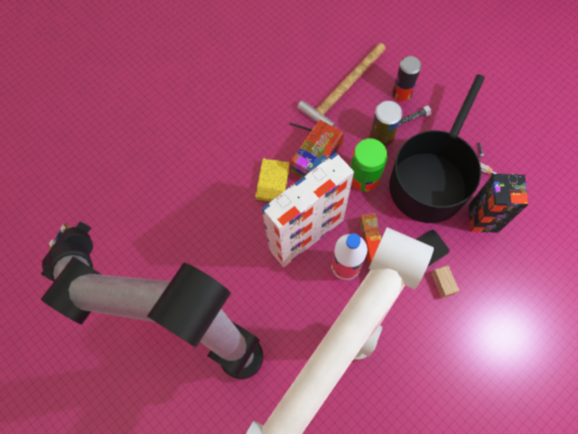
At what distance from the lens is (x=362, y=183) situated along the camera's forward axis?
1.329 meters

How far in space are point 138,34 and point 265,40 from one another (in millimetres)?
368

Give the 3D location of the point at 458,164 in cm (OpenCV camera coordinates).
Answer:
(42.9, -13.4, 137.4)

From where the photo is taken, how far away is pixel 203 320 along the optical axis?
67.0cm

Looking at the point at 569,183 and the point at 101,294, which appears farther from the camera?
the point at 569,183

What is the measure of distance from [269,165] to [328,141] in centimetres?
16.0

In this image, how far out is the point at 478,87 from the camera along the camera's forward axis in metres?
1.318

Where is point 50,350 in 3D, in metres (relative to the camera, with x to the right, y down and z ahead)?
(-0.553, 0.308, 1.256)

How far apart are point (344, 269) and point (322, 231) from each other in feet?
0.402

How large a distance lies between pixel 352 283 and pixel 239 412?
391 mm

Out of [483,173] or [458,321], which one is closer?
[458,321]

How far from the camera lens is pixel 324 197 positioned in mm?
1087

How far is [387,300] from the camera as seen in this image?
2.702 feet

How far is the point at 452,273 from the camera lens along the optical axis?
1.300m

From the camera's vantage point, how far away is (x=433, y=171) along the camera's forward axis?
1389 millimetres

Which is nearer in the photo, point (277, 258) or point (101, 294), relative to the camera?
point (101, 294)

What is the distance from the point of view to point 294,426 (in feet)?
2.685

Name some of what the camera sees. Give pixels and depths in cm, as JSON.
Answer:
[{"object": "sponge", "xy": [272, 180], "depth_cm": 136.5}, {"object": "jar", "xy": [368, 165], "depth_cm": 124.4}]
